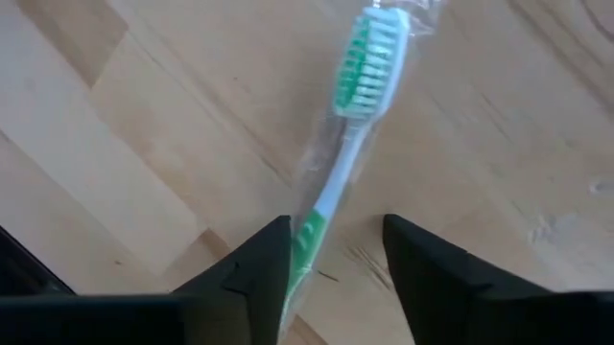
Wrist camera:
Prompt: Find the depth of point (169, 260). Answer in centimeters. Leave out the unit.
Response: 11.7

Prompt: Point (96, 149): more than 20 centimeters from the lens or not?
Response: No.

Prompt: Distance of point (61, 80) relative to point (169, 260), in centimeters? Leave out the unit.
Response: 7.1

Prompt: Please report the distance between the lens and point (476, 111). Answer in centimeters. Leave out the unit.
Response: 7.8

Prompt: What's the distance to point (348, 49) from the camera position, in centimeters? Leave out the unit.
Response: 8.0

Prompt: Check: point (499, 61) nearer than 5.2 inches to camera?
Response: Yes.

